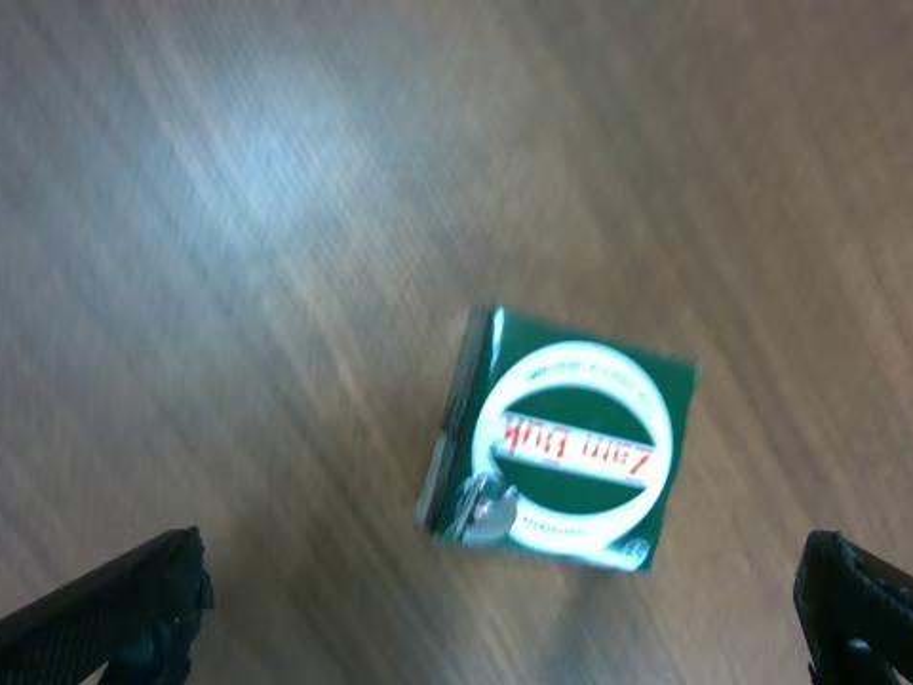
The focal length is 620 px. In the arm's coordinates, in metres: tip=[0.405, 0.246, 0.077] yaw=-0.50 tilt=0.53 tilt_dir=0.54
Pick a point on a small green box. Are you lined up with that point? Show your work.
Small green box: pixel (556, 457)
Where the gripper would land: (414, 456)
Error right in the image ≈ 0.034 m
Error up in the image ≈ 0.003 m
Image right, in the arm's axes = (cos(yaw), sin(yaw)) = (cos(-0.50), sin(-0.50)) = (0.878, -0.479)
Image up, in the arm's axes = (-sin(yaw), cos(yaw)) = (0.479, 0.878)
Move = error right × image right + error up × image up = 0.034 × (0.878, -0.479) + 0.003 × (0.479, 0.878) = (0.031, -0.014) m
Target = tip + move = (0.405, 0.246) + (0.031, -0.014) = (0.436, 0.232) m
Distance to move = √(0.031² + (-0.014)²) = 0.034 m
Lined up (within 0.02 m)? 0.034 ≥ 0.02, so no
